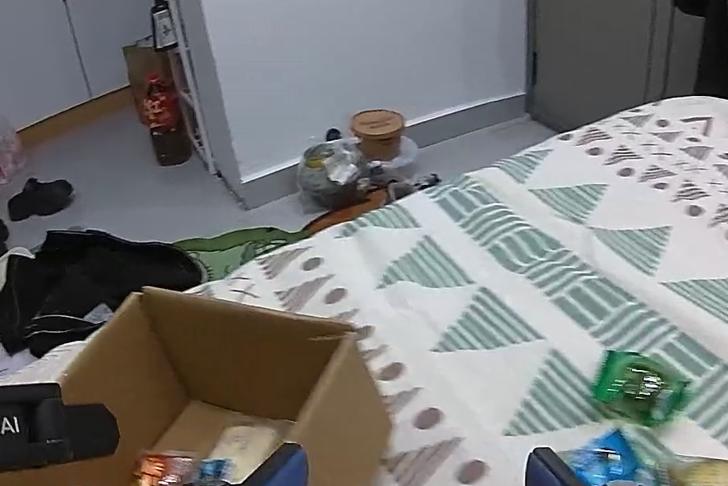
the blue packet located at <605, 462>/the patterned bedspread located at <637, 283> farther from lens - The patterned bedspread.
required jaw opening for the green packet located at <637, 387> - 41 mm.
the pale wrapped pastry distance to camera - 283 mm.
depth at the green packet located at <637, 387> - 335 mm.
